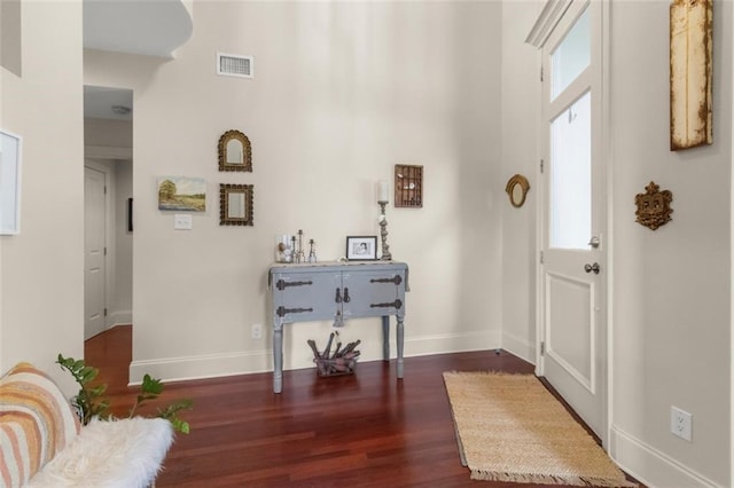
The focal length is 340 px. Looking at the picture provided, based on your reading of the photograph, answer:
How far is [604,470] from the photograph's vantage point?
1.60m

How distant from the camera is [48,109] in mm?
1276

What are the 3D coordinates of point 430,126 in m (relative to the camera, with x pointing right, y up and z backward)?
(0.61, 1.12, -3.21)

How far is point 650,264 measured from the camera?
152 cm

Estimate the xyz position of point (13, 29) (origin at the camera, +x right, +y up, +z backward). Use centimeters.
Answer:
(-118, 72, -112)

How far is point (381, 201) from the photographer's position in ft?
9.70

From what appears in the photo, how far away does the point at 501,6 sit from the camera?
3.37 meters

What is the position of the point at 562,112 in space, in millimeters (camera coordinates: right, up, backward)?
(1395, 937, -2406)

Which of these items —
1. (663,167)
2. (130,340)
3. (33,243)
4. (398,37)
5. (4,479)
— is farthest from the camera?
(130,340)

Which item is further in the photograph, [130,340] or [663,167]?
[130,340]

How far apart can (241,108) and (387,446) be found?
2.63m

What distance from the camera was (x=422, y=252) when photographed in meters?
3.20

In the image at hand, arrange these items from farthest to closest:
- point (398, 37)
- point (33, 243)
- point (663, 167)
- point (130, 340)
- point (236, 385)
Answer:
point (130, 340), point (398, 37), point (236, 385), point (663, 167), point (33, 243)

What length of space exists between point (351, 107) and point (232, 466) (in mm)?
2714

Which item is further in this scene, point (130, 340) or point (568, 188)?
point (130, 340)

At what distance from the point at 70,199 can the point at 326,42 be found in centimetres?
235

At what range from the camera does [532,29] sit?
2.67 metres

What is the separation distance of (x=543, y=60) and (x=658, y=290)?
2.07 m

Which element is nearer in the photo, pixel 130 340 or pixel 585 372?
pixel 585 372

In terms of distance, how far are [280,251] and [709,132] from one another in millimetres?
2540

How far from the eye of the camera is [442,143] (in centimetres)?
324

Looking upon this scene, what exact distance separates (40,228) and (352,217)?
2.07 metres

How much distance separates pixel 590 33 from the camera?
2055 millimetres
